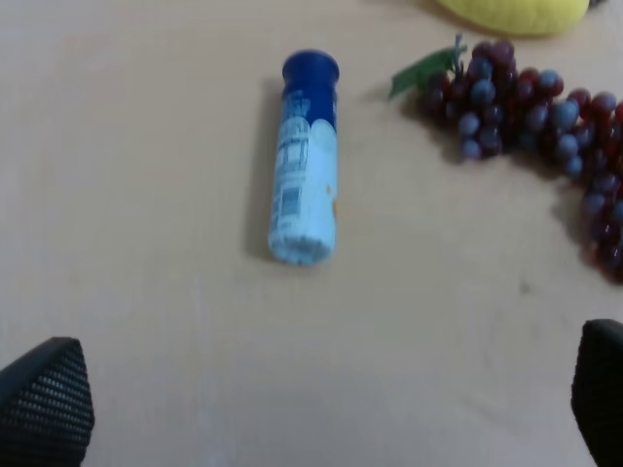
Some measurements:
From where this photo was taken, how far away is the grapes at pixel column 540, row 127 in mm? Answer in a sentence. Seen from the camera, the grapes at pixel column 540, row 127 lies at a depth of 459 millimeters.
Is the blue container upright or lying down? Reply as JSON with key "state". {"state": "lying down"}
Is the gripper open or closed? It's open.
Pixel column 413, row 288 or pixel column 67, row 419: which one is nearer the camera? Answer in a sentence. Pixel column 413, row 288 and pixel column 67, row 419 differ in depth, and the closer of them is pixel column 67, row 419.
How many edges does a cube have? Twelve edges.
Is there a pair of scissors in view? No, there isn't.
